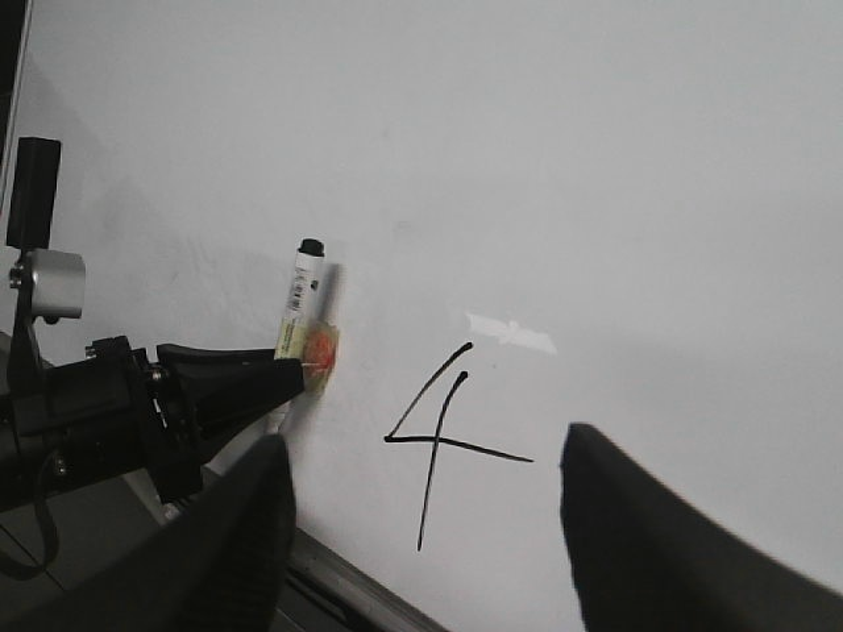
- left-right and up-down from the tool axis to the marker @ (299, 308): left: 0.072 m, then down: 0.067 m
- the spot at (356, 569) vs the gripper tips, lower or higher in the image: lower
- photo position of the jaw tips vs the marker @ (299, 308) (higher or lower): lower
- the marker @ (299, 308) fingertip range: 0.278 m
